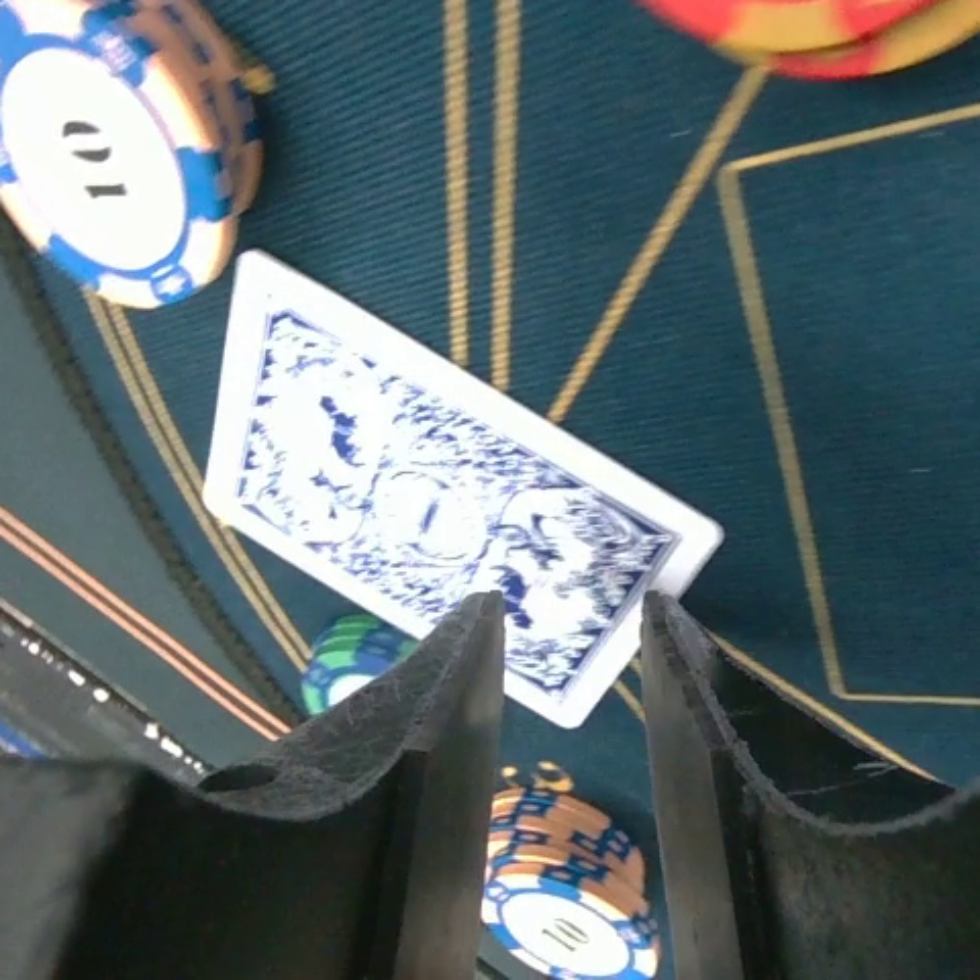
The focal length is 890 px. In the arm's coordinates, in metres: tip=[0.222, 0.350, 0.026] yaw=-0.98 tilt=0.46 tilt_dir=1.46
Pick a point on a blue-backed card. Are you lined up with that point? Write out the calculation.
Blue-backed card: at (411, 488)
Going straight down, the gripper lands at: (590, 613)
Offset right in the picture ≈ -0.034 m
Offset up in the picture ≈ 0.020 m
Picture right, in the arm's axes = (cos(yaw), sin(yaw)) = (cos(-0.98), sin(-0.98)) = (0.557, -0.830)
Picture up, in the arm's axes = (-sin(yaw), cos(yaw)) = (0.830, 0.557)
Move = offset right * picture right + offset up * picture up = -0.034 * (0.557, -0.830) + 0.020 * (0.830, 0.557) = (-0.002, 0.039) m
Target = tip + move = (0.222, 0.350) + (-0.002, 0.039) = (0.220, 0.389) m
Length of the move = sqrt((-0.002)^2 + 0.039^2) = 0.039 m
Lined up (within 0.02 m)? 0.039 >= 0.02, so no
